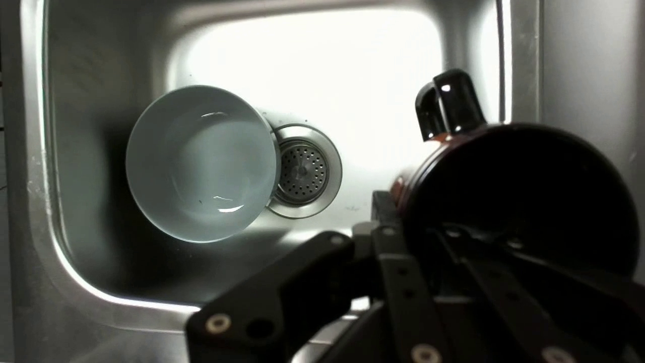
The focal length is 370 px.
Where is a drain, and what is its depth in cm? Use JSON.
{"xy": [305, 173], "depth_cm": 47.1}
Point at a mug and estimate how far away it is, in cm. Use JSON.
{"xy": [556, 202], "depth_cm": 15.8}
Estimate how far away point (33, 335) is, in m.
0.382
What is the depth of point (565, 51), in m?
0.394
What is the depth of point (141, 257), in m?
0.431
